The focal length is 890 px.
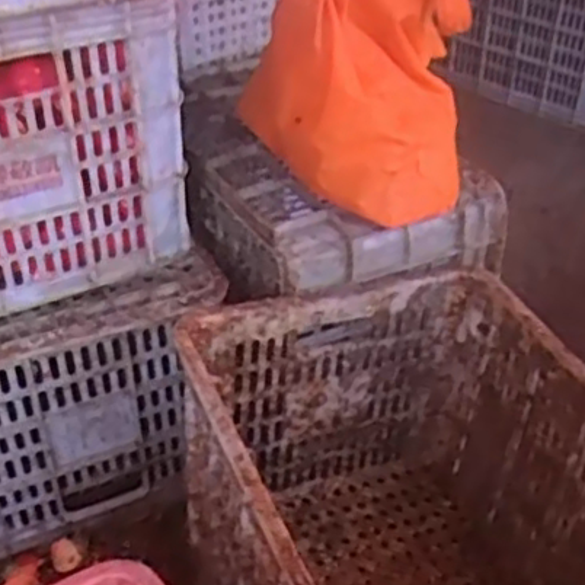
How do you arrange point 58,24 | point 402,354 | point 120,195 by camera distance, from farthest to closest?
point 402,354 → point 120,195 → point 58,24

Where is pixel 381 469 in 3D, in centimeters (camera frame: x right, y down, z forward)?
(10.9, 21.6, 106.9)

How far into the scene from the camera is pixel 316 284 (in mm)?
921

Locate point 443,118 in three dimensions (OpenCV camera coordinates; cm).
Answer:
(16.1, -18.4, 95.7)

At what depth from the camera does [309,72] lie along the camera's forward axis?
2.819 ft

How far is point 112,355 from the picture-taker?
91.9 centimetres

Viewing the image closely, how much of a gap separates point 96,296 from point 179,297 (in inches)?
3.33

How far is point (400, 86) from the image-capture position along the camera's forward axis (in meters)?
0.899

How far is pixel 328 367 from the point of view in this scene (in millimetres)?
949

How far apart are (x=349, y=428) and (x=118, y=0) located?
0.514 meters

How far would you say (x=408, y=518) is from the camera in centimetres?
102.2

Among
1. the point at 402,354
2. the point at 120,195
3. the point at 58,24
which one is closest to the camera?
the point at 58,24

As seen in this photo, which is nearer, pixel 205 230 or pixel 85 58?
pixel 85 58

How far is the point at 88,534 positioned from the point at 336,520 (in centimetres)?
28.2

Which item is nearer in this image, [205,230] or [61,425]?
[61,425]

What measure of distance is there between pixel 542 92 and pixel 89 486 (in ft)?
4.351

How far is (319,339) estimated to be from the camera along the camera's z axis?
0.938 meters

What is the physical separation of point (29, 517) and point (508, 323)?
56.0 cm

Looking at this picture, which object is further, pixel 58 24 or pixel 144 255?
pixel 144 255

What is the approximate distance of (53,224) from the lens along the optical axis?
2.860 feet

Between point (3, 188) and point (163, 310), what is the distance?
0.193 meters

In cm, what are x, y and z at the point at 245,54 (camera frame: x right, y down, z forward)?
(-6.9, -34.7, 133.7)

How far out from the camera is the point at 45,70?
2.604 feet
